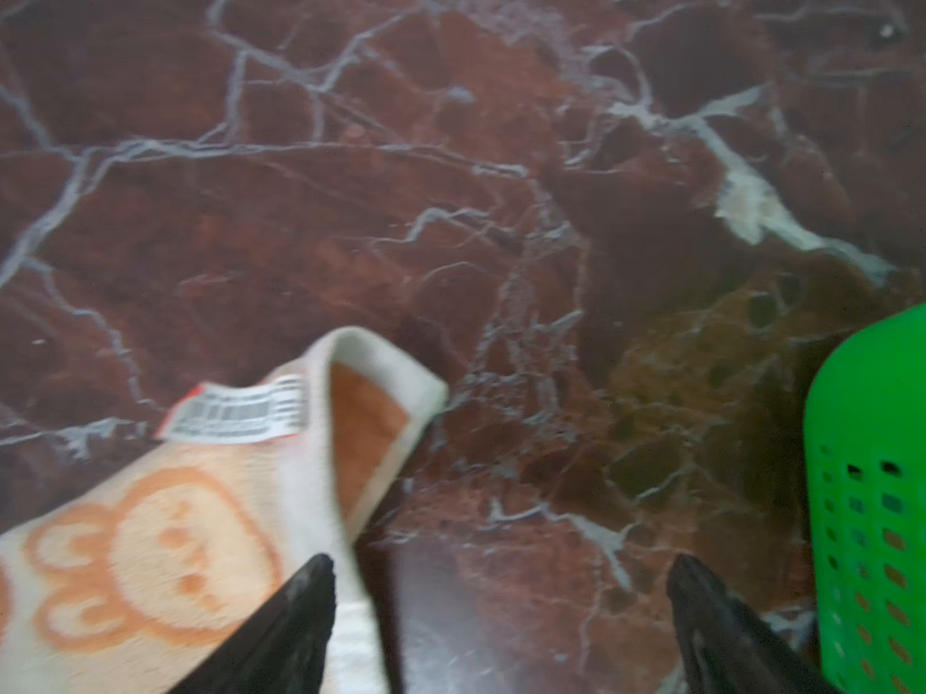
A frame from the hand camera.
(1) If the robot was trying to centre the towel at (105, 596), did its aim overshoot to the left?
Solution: no
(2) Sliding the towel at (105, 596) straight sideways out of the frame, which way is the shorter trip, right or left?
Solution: left
